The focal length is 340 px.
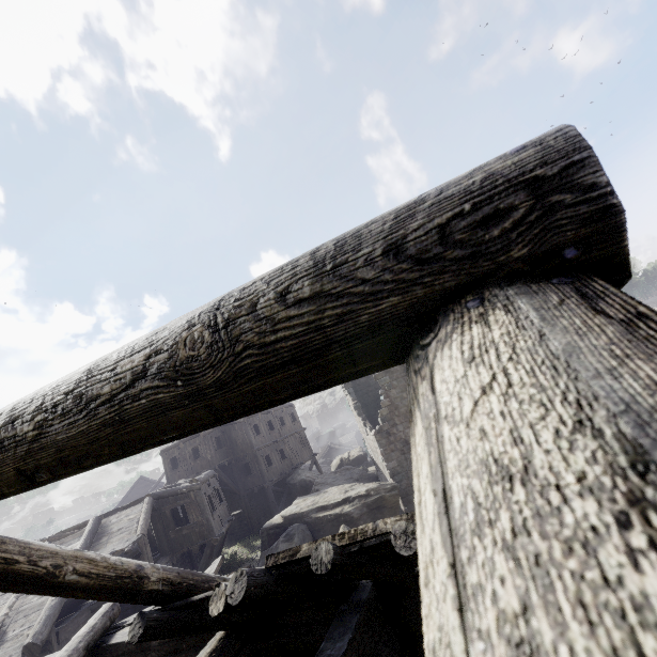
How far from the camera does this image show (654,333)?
1.56 ft

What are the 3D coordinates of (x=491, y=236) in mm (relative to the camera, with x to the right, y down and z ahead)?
(357, -201, 743)

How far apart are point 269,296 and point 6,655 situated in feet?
59.0

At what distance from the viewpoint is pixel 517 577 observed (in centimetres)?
31

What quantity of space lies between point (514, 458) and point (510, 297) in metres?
0.37

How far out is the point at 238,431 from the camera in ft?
93.7

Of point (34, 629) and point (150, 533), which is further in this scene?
point (150, 533)

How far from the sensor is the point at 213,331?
1.07 meters

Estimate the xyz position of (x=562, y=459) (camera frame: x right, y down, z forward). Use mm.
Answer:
(244, 137, 357)

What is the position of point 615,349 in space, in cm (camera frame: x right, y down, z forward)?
(39, 3, 46)

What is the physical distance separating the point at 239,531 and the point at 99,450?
30639mm

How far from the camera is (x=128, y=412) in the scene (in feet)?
3.99

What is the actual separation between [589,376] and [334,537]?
3.93 metres

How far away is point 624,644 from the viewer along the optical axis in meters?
0.23

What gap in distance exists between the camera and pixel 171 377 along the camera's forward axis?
1.13 metres

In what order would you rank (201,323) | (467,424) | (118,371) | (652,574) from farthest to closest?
(118,371) > (201,323) > (467,424) > (652,574)

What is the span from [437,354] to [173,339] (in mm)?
875

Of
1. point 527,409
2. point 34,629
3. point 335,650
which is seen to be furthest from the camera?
point 34,629

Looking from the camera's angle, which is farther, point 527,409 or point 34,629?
point 34,629

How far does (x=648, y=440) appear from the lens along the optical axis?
32cm

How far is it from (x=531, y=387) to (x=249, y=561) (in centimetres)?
2502

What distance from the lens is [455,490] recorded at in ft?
1.45
